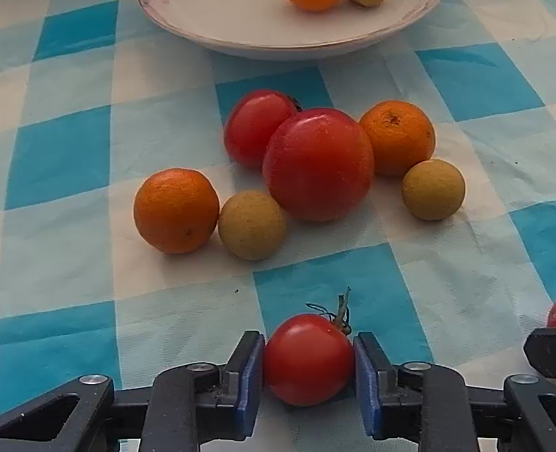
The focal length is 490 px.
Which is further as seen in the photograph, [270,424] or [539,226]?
[539,226]

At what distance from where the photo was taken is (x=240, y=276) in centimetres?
18.7

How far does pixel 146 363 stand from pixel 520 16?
0.957 ft

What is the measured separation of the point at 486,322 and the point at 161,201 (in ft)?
0.42

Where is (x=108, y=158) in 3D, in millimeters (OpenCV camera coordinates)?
(-81, -32, 224)

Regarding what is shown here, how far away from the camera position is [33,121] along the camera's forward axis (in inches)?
9.47

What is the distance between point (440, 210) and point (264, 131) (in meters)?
0.08

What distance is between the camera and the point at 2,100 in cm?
25.1

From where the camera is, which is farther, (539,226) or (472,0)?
(472,0)

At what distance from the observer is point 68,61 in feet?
0.88

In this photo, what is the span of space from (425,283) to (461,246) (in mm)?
23

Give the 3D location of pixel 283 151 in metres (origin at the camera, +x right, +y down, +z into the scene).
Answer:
(0.002, -0.027, 0.178)

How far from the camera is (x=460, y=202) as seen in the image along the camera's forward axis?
0.19 metres

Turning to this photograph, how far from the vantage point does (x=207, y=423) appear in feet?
0.34

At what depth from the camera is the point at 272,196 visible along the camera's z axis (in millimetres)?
188

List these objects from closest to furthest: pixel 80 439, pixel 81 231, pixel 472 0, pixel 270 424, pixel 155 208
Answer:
pixel 80 439 < pixel 270 424 < pixel 155 208 < pixel 81 231 < pixel 472 0

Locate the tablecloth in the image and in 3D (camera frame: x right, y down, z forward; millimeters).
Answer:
(479, 83), at (106, -76, 239)

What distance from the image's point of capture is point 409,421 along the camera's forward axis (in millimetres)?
101
